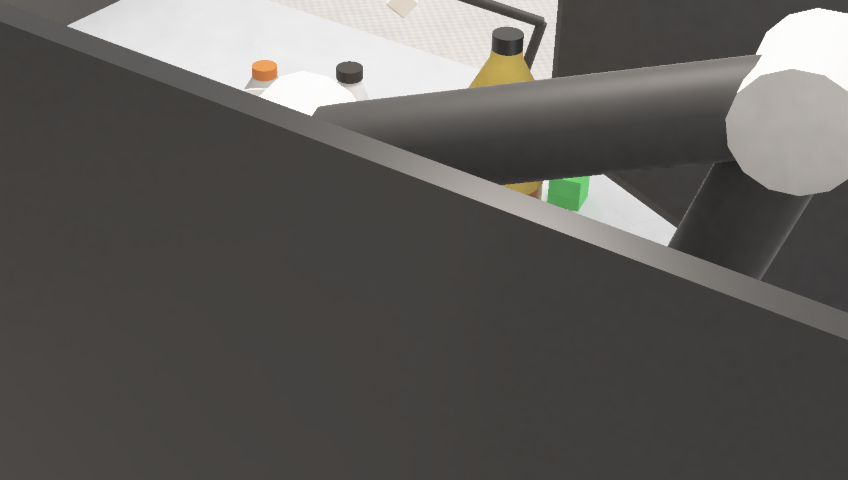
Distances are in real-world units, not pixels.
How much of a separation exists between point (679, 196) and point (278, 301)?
686 millimetres

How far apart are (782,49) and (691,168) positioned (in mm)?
485

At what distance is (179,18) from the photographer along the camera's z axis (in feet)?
7.00

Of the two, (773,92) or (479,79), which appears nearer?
(773,92)

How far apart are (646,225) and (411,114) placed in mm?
743

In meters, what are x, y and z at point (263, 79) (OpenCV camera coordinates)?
(-0.190, -0.190, 1.779)

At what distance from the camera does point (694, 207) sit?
105.9cm

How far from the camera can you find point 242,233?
0.88m

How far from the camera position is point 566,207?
173.8 cm

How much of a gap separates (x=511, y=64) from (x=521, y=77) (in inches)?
0.64

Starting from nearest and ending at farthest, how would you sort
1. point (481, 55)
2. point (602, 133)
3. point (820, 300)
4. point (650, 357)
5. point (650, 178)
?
1. point (650, 357)
2. point (602, 133)
3. point (820, 300)
4. point (650, 178)
5. point (481, 55)

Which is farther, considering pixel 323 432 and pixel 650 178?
pixel 650 178

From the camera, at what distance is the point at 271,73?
70.00 inches

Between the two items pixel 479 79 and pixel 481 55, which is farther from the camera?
pixel 481 55

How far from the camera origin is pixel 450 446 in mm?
863

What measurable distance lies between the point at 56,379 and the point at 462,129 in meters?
0.34

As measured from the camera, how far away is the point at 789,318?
0.69 m

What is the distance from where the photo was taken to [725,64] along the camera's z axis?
99.1 centimetres

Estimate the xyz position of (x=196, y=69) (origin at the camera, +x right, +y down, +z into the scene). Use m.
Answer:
(-0.304, -0.228, 2.005)

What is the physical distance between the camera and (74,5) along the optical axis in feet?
6.91

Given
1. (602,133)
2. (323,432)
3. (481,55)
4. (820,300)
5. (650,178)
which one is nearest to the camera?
(323,432)

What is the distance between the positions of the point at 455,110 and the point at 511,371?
10.37 inches

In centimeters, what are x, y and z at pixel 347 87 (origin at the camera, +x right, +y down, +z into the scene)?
(-8.5, -17.0, 166.7)
